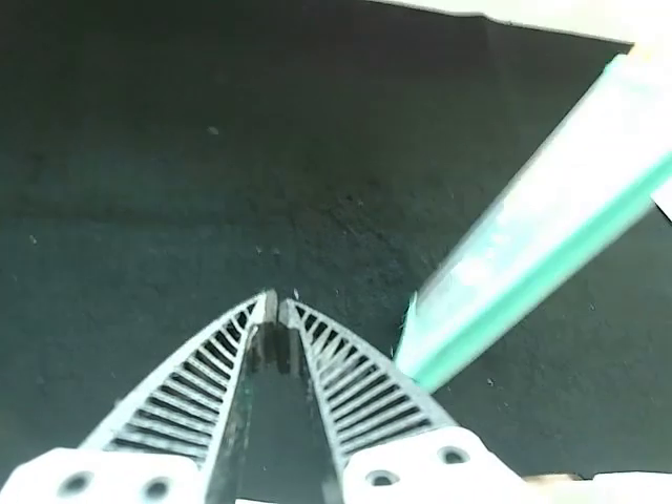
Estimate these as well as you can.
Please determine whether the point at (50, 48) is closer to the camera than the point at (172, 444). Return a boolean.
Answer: False
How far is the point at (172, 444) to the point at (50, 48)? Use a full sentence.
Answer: As the crow flies, the point at (172, 444) to the point at (50, 48) is 39.8 cm.
